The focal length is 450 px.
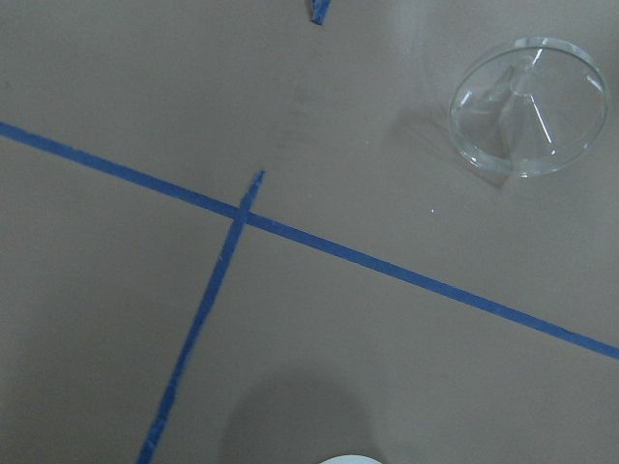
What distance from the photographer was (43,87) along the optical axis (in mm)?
331

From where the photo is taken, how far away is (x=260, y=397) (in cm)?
33.9

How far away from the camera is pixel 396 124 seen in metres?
0.380

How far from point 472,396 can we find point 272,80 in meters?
0.306

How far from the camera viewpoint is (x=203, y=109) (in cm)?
35.1

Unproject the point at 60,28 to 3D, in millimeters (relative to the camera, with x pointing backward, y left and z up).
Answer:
(-336, 188, 155)

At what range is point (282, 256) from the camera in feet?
1.155

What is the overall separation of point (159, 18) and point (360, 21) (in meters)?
0.165

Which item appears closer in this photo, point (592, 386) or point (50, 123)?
point (50, 123)

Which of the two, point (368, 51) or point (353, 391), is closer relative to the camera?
point (353, 391)

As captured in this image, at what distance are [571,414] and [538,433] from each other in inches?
1.39

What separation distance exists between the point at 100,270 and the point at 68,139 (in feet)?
0.327

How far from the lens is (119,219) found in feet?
1.093

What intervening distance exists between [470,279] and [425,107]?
152 mm

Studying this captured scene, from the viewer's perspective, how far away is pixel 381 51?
15.11 inches

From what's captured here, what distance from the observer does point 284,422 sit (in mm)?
341

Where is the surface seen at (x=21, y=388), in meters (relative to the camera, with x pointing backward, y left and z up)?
(-0.312, 0.201, -0.108)

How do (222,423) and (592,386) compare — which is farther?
(592,386)

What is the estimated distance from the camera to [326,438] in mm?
345

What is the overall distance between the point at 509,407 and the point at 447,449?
0.209 ft

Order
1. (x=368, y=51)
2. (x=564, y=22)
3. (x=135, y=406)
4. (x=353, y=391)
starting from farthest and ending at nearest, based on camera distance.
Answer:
(x=564, y=22)
(x=368, y=51)
(x=353, y=391)
(x=135, y=406)

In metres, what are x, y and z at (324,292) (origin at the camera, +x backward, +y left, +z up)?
(-0.355, -0.012, -0.046)

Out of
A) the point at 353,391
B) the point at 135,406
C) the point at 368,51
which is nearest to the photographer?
the point at 135,406
